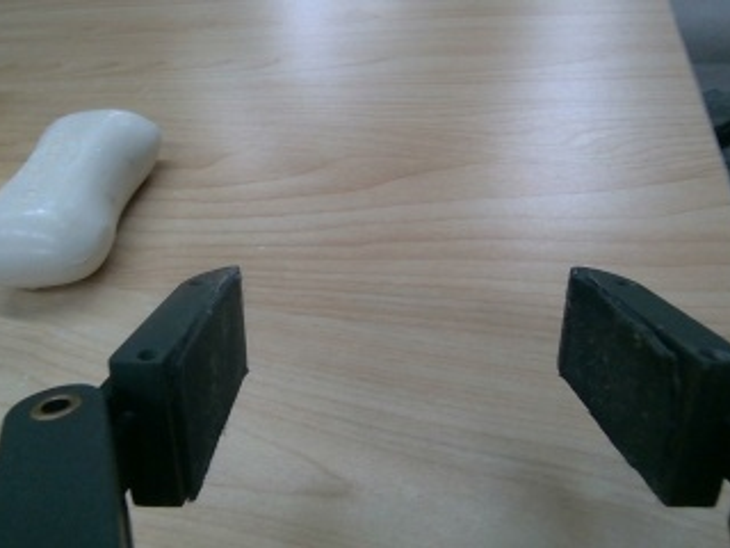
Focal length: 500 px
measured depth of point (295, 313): 15.8 cm
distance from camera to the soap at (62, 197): 17.1 cm
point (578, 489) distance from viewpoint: 11.2 cm
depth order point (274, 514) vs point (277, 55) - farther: point (277, 55)
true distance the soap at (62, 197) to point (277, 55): 17.3 cm
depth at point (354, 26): 31.3 cm
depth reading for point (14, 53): 37.0 cm
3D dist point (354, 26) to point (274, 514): 29.0 cm
